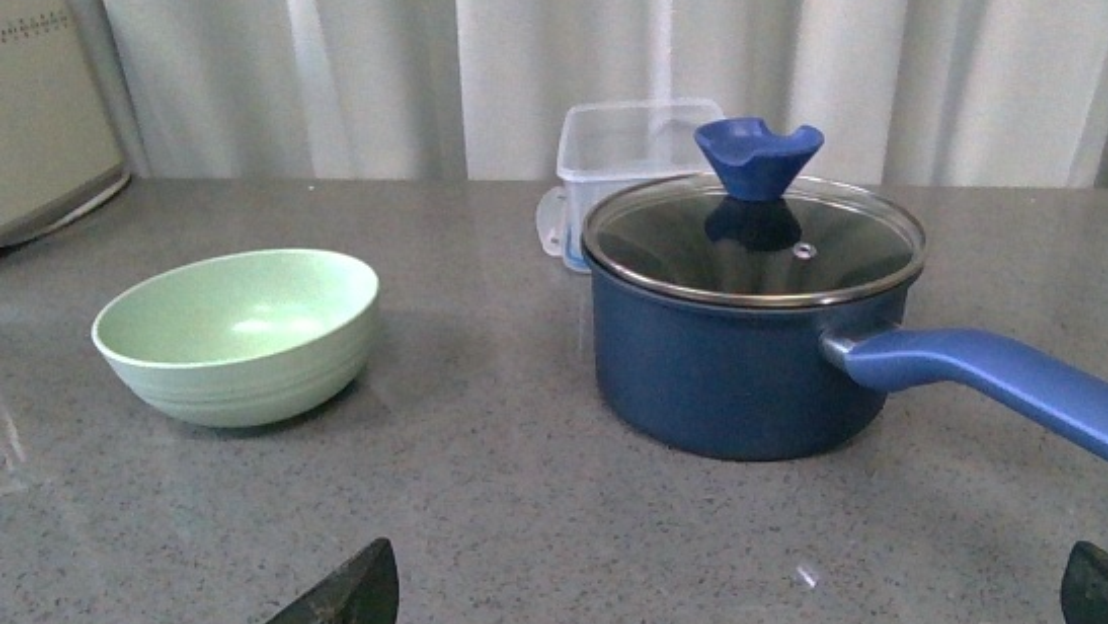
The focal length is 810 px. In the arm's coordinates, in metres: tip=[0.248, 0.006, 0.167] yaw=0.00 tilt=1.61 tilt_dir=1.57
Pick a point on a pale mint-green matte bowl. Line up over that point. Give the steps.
Pale mint-green matte bowl: at (231, 341)
Where the gripper would land: below the image
Gap right in the image ≈ -0.252 m
Gap up in the image ≈ 0.341 m
Image right, in the arm's axes = (cos(yaw), sin(yaw)) = (cos(0.00), sin(0.00)) = (1.000, 0.000)
Image up, in the arm's axes = (-sin(yaw), cos(yaw)) = (0.000, 1.000)
Move = gap right × image right + gap up × image up = -0.252 × (1.000, 0.000) + 0.341 × (0.000, 1.000) = (-0.252, 0.341) m
Goal = tip + move = (0.248, 0.006) + (-0.252, 0.341) = (-0.004, 0.347) m
Length of the move = √((-0.252)² + 0.341²) = 0.424 m
Lined up already (within 0.02 m)? 0.424 ≥ 0.02, so no
